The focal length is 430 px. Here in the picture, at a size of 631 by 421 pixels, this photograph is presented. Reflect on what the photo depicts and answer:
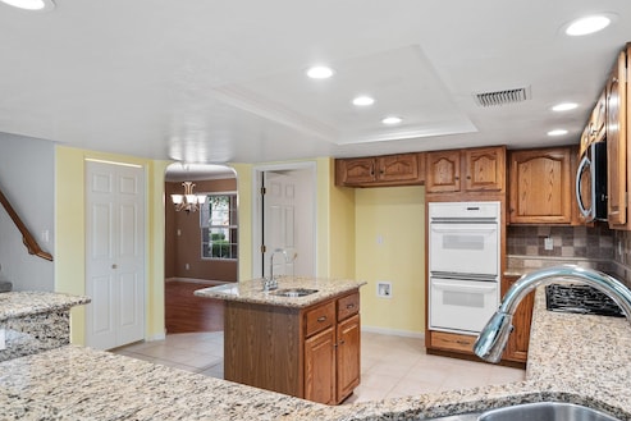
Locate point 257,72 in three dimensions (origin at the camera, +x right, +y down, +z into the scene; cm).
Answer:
(-28, -68, 214)

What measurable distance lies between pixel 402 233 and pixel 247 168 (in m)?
2.06

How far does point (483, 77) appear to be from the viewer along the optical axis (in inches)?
87.2

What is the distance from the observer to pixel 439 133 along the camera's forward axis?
3620 millimetres

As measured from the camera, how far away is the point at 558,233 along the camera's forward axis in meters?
4.35

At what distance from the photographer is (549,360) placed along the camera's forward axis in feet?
4.99

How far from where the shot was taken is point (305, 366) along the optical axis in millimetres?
2730

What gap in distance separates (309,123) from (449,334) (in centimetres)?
250

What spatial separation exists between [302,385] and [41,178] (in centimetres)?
325

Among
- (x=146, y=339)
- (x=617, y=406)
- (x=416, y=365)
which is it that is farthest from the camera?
(x=146, y=339)

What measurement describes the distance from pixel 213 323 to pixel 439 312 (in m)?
3.10

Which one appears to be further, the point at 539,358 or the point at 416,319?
the point at 416,319

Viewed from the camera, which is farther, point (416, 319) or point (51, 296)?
point (416, 319)

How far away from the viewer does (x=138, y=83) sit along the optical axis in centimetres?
233

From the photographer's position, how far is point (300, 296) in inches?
116

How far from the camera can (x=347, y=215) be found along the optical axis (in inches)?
205

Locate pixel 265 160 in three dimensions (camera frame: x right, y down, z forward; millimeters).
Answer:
(-582, -578, 5019)

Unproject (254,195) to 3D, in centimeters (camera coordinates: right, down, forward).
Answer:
(-76, -18, 529)

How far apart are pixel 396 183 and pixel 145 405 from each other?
3.83 meters

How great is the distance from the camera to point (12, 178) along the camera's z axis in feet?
14.4

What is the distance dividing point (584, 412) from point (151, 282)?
4605 millimetres

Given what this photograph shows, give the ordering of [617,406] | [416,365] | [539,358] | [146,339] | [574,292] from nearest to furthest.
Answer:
[617,406], [539,358], [574,292], [416,365], [146,339]

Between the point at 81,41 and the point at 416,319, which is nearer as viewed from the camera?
the point at 81,41
